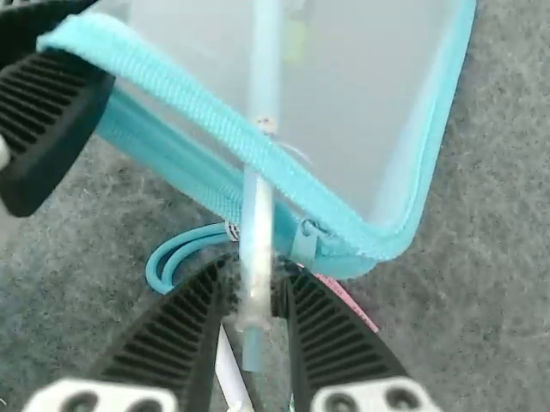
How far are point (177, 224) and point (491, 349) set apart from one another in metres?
0.196

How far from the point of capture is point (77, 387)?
74mm

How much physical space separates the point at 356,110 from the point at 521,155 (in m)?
0.103

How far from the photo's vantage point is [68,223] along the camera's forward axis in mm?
219

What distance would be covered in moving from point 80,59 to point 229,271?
0.072 metres

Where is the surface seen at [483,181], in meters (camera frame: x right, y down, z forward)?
(0.120, -0.015, 0.232)

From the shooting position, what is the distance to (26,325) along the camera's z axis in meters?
0.215

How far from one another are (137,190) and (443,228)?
0.179 m

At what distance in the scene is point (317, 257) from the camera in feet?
0.475

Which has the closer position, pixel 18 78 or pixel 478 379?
pixel 18 78

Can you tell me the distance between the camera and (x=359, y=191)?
0.228 meters

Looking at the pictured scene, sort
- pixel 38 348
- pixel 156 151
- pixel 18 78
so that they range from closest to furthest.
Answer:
pixel 18 78 < pixel 156 151 < pixel 38 348

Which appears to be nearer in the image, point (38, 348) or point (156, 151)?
point (156, 151)

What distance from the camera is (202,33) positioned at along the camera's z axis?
223 millimetres

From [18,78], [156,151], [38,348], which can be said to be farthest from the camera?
[38,348]

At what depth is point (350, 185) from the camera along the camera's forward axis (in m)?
0.228

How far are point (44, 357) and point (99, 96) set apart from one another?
0.585ft

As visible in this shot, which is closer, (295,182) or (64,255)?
(295,182)

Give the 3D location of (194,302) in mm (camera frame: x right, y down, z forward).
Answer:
(-24, 26, 106)

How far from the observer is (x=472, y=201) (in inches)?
9.09

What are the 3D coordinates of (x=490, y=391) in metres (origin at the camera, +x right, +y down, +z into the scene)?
(0.120, 0.108, 0.225)

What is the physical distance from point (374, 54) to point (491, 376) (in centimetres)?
20.2

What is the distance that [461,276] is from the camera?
0.228 m
